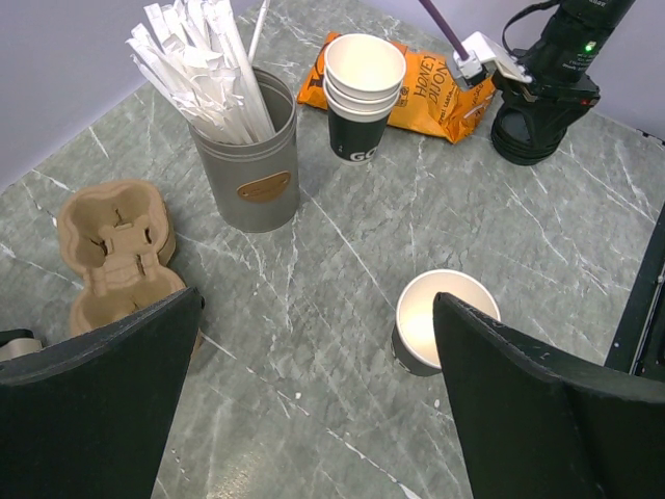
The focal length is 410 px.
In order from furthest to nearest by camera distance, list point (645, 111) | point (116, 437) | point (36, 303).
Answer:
point (645, 111) > point (36, 303) > point (116, 437)

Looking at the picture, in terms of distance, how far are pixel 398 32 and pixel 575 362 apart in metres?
0.715

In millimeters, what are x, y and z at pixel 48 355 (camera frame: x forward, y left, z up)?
(86, 61, -22)

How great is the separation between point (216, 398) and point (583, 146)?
1.954 feet

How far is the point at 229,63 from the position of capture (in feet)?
1.077

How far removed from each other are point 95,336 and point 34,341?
1.282 feet

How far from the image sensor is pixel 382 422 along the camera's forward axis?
407 millimetres

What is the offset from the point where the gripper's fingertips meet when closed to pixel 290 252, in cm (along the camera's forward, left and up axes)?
(33.7, 4.3, 1.8)

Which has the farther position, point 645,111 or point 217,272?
point 645,111

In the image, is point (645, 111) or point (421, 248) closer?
point (421, 248)

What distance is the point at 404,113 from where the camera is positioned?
557mm

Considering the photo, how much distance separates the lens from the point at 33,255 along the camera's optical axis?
0.469 meters

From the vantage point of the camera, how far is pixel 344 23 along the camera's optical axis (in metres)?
0.684

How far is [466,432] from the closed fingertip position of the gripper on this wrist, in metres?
0.066

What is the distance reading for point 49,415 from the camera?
0.071 metres

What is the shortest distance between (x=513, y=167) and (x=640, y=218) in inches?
6.88

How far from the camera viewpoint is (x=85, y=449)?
81mm

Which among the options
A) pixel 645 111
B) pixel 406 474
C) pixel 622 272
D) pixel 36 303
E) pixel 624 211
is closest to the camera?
pixel 406 474

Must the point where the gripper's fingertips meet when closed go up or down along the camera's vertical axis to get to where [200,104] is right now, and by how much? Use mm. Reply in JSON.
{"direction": "up", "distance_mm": 125}

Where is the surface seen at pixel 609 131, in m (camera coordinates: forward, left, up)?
(0.602, -0.417, 0.180)

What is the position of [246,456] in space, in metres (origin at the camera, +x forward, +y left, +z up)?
(0.388, 0.081, -0.196)

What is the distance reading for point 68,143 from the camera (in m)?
0.544

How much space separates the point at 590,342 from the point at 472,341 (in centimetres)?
43.6

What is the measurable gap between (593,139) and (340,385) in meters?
0.513

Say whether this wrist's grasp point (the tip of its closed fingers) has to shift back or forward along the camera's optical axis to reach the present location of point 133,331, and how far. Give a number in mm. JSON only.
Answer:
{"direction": "back", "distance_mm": 47}

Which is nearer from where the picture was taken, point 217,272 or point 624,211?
point 217,272

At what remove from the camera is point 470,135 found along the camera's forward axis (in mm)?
582
